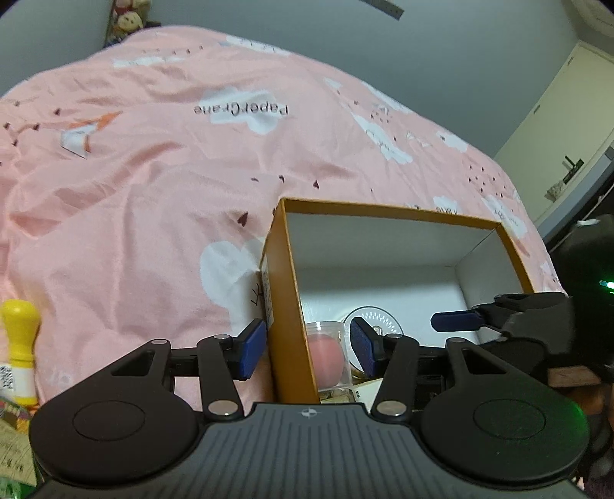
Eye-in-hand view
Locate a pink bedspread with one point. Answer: (153, 200)
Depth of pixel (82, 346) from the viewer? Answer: Pixel (82, 346) sits about 0.164 m away.
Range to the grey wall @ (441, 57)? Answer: 1.530 m.
